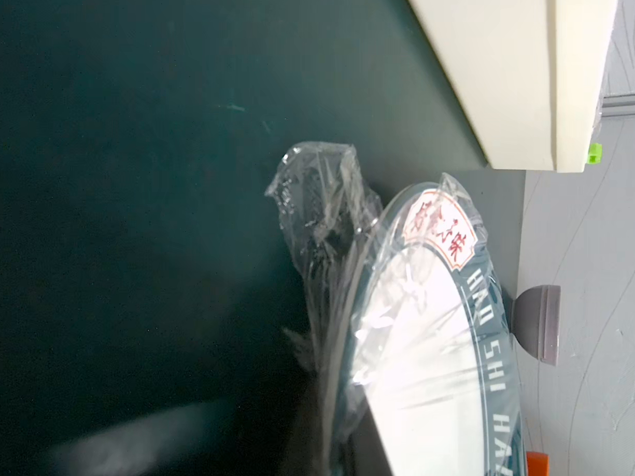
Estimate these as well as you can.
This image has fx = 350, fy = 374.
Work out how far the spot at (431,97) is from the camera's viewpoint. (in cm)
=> About 17.1 centimetres
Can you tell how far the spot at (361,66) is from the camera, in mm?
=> About 113 millimetres
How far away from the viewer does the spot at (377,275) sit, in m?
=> About 0.102 metres
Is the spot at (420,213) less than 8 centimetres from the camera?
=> No
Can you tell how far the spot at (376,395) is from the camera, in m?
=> About 0.121 metres
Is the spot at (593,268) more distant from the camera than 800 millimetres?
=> No
